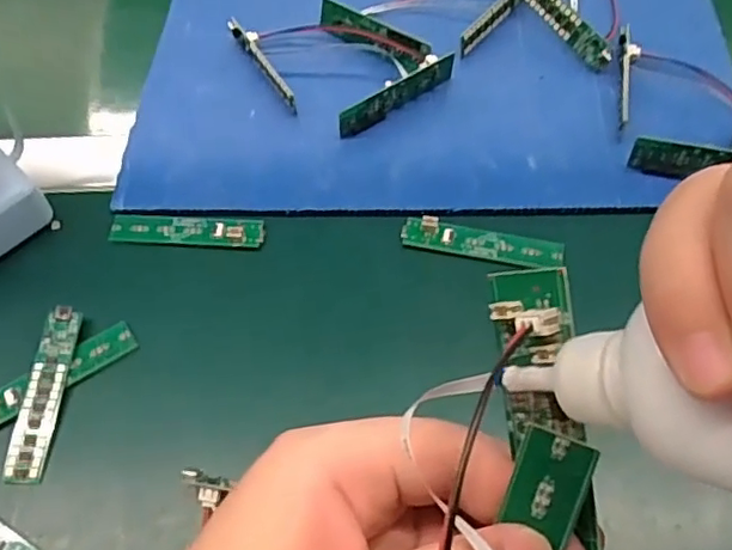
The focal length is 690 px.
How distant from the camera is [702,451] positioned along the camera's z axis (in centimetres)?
11.7

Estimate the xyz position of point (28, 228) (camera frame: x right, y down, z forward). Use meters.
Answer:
(-0.182, -0.025, 0.371)

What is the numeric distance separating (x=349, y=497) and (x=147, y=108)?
33.0cm

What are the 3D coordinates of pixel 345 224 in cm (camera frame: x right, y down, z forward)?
(-1.1, -2.8, 37.7)

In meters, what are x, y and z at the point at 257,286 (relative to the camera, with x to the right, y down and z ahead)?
(-0.057, 0.006, 0.363)

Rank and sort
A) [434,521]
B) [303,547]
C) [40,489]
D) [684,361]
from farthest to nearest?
1. [40,489]
2. [434,521]
3. [303,547]
4. [684,361]

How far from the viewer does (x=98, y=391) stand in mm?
333

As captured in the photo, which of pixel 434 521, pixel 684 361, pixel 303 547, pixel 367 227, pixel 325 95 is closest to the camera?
pixel 684 361

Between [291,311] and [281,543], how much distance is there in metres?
0.21

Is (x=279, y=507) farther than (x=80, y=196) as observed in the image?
No

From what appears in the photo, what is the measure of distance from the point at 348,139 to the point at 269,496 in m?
0.28

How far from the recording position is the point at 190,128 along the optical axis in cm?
41.2

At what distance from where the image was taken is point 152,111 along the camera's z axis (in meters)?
0.42

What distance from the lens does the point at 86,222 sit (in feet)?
1.26

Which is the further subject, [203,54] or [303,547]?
[203,54]

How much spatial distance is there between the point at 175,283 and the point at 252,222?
0.173 ft

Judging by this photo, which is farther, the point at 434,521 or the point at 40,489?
the point at 40,489

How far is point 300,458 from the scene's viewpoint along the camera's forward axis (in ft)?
0.54

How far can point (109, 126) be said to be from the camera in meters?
0.43

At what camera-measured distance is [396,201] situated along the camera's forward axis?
1.245ft

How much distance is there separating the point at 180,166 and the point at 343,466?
0.904ft

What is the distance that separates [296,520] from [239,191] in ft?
0.84

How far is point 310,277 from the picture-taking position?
0.36 meters
